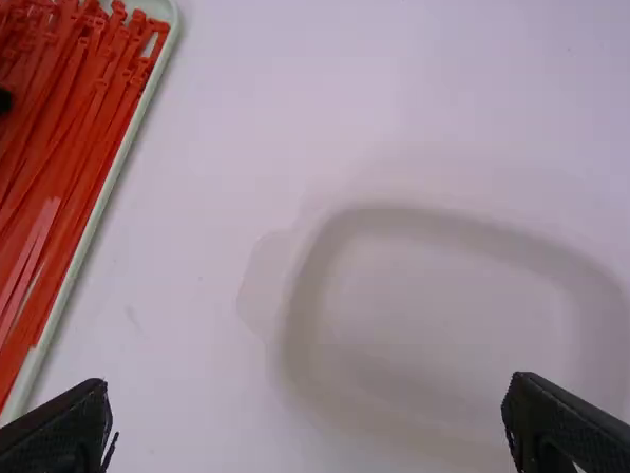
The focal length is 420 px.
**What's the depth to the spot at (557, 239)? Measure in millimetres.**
~267mm

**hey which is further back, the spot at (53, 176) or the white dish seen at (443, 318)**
the spot at (53, 176)

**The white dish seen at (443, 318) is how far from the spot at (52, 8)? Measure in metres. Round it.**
~0.39m

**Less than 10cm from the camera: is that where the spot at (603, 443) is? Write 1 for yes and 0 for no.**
1

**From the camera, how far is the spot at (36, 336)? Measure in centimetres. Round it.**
~28cm

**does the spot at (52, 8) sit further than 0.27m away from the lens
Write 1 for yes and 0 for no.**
1

